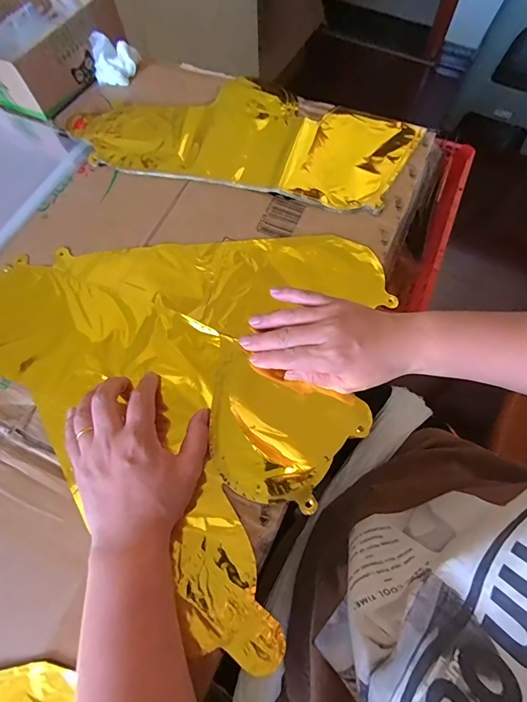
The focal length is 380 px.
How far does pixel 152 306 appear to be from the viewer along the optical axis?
0.39 metres

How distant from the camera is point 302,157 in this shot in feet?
1.50

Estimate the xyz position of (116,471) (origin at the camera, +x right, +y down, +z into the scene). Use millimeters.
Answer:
(-112, 92, 293)

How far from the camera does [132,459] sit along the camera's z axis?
0.29 metres

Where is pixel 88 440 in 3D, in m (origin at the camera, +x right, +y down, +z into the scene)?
(-0.141, 0.072, 0.308)

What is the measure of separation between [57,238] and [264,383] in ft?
0.94

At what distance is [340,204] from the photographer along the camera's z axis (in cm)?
43.8

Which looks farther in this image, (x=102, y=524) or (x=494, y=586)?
(x=102, y=524)

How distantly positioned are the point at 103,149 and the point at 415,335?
16.98 inches

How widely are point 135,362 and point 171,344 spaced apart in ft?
0.12

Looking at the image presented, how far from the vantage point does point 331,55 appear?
173.8cm

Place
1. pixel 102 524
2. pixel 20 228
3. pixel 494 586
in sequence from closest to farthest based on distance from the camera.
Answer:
pixel 494 586, pixel 102 524, pixel 20 228

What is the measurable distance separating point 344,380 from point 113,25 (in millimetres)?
570

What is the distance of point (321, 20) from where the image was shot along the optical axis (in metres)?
1.64

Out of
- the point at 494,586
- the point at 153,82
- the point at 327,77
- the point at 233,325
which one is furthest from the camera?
the point at 327,77

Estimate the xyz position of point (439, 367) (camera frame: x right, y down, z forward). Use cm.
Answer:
(15.3, 1.4, 33.4)

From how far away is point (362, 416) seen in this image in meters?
0.35

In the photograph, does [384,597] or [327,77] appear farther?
[327,77]

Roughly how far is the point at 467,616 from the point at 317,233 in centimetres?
35.2

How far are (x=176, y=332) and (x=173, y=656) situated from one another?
25.3 cm

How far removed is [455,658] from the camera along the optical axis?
191 millimetres

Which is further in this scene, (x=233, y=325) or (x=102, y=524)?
(x=233, y=325)

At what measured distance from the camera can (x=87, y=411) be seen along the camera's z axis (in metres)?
0.32
